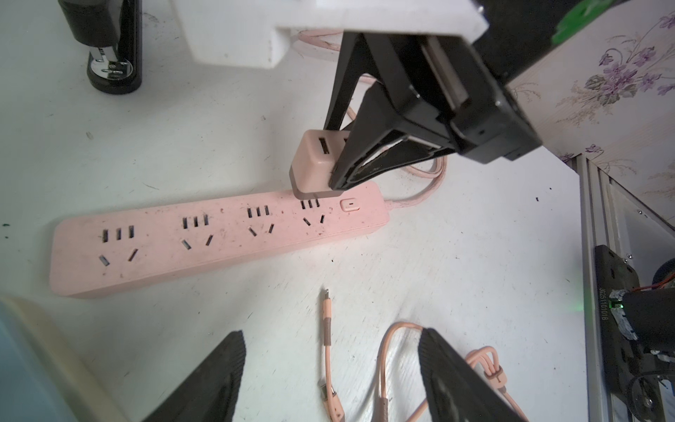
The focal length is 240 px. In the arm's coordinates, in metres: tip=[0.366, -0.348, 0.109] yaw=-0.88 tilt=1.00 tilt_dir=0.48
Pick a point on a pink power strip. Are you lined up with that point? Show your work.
Pink power strip: pixel (120, 251)
Spot straight below the gripper: (294, 343)
Gap right in the picture ≈ -0.115 m
Gap up in the picture ≈ 0.047 m
Picture right, in the arm's axes = (cos(yaw), sin(yaw)) = (cos(-0.88), sin(-0.88)) = (0.637, -0.771)
Picture up, in the arm's axes = (-sin(yaw), cos(yaw)) = (0.771, 0.637)
Move = gap right · picture right + gap up · picture up = -0.115 · (0.637, -0.771) + 0.047 · (0.771, 0.637) = (-0.037, 0.119) m
New position = tip + move = (0.366, -0.348) + (-0.037, 0.119) = (0.329, -0.229) m
Length of the move = √((-0.037)² + 0.119²) = 0.125 m
Lined up (within 0.02 m)? 0.125 ≥ 0.02, so no
